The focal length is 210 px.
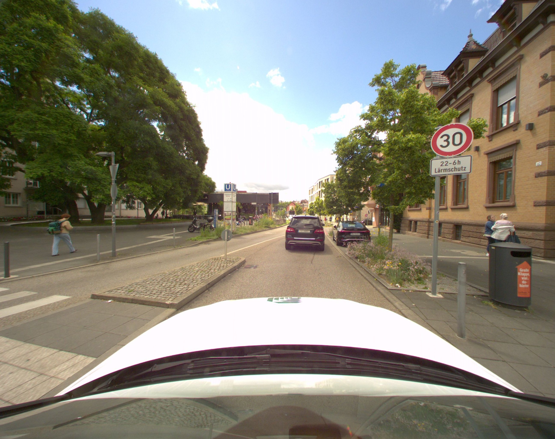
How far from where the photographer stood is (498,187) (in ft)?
32.8

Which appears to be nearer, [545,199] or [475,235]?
[545,199]

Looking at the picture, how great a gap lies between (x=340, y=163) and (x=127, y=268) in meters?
7.66

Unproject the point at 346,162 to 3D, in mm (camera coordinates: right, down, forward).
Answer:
(2119, -1779, 6756)

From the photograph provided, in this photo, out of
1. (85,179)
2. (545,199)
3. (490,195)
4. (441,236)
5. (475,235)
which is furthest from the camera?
(441,236)

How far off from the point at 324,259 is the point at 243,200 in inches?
1123

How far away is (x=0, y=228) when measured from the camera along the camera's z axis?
15558 millimetres

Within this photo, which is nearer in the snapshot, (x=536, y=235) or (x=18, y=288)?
(x=18, y=288)

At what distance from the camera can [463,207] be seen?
39.3 ft

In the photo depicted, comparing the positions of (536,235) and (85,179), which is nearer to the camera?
(536,235)

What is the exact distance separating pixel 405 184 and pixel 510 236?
530 cm

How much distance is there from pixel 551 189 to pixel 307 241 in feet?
30.0

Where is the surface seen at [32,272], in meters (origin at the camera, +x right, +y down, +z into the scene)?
(-7.01, 1.50, 5.85)

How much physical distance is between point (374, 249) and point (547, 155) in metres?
7.33

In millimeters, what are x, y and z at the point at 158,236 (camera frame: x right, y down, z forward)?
(-8066, 1188, 13648)

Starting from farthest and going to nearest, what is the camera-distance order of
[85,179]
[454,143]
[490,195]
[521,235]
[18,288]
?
[85,179], [490,195], [521,235], [18,288], [454,143]

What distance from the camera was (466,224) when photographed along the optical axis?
11.6 m

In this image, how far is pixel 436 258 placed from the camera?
7619 mm

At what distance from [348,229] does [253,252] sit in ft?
17.9

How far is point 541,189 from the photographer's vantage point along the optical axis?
7789mm

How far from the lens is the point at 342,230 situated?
37.9ft

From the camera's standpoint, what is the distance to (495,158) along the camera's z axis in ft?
32.1

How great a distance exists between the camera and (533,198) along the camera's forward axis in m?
8.04
